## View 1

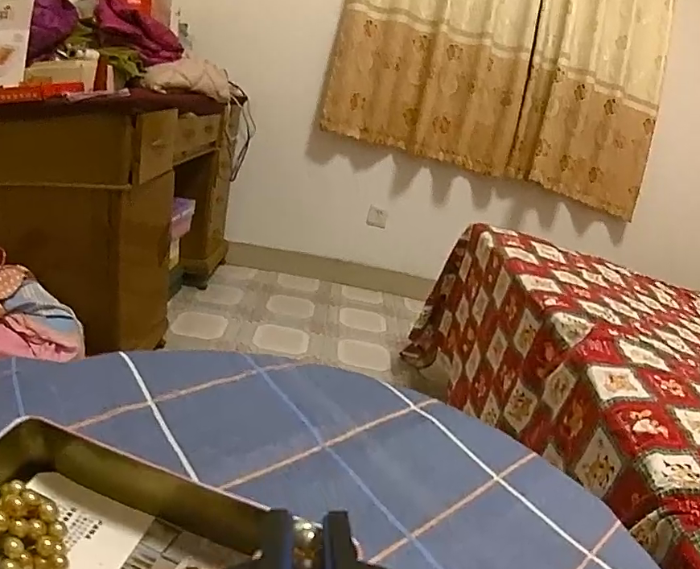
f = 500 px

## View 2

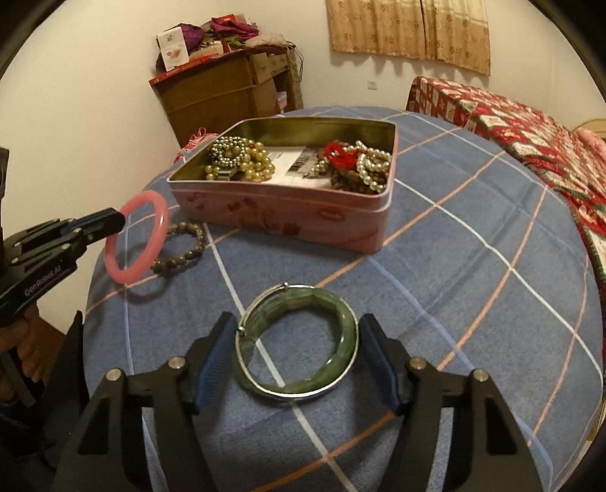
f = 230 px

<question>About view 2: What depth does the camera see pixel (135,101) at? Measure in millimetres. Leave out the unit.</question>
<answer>779</answer>
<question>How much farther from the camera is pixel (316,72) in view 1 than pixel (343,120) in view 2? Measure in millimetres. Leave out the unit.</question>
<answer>1812</answer>
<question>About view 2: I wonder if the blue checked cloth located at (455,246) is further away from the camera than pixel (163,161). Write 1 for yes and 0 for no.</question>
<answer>0</answer>
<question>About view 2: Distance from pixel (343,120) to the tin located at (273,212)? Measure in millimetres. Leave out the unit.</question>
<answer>153</answer>
